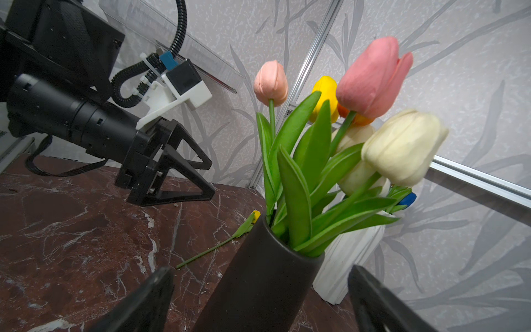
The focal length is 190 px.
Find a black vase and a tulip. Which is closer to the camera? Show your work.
Black vase: pixel (255, 301), depth ≈ 16.7 cm
Tulip: pixel (399, 151), depth ≈ 10.4 cm
Compare the depths: 10.4 < 16.7
Answer: tulip
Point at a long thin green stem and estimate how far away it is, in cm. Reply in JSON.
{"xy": [349, 119], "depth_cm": 13.6}
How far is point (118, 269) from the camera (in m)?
0.30
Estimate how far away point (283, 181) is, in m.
0.13
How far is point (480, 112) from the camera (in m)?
0.43
